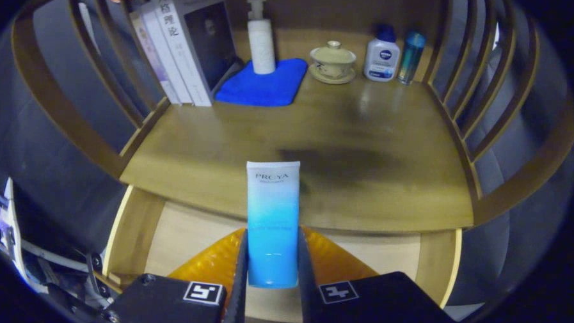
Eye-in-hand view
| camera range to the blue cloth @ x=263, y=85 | 33.0 cm. |
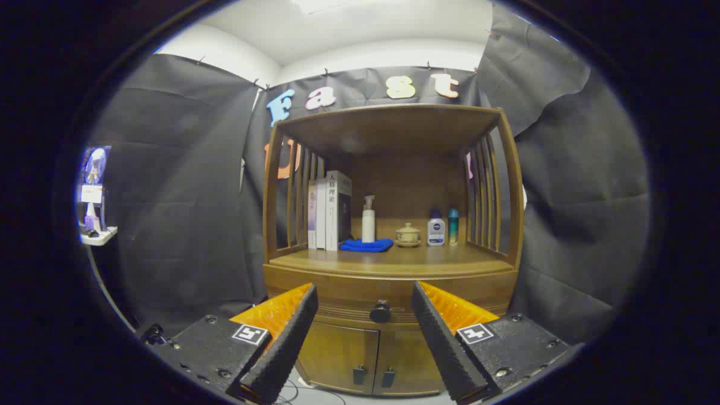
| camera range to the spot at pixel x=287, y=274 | 35.7 cm. |
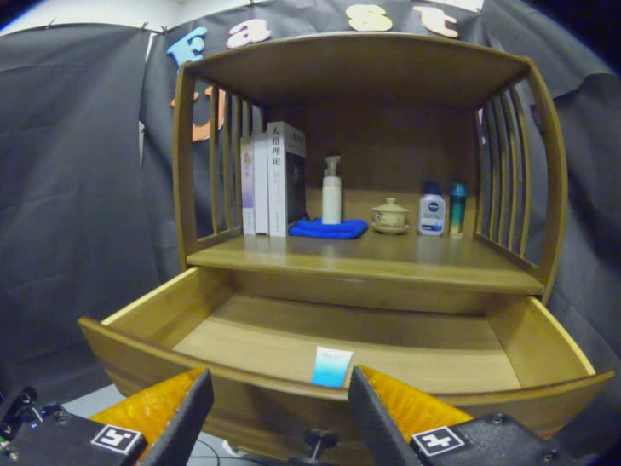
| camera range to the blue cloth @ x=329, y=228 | 53.9 cm. |
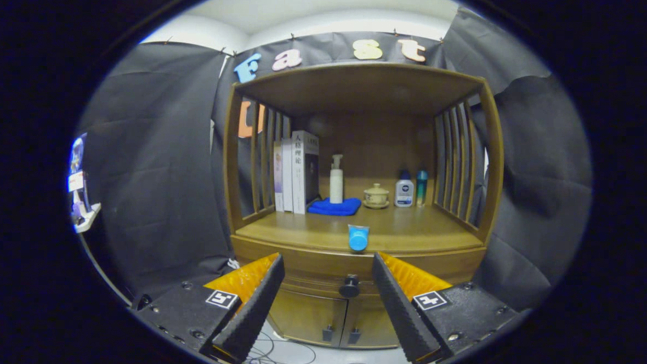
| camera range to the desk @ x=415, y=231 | 33.7 cm. |
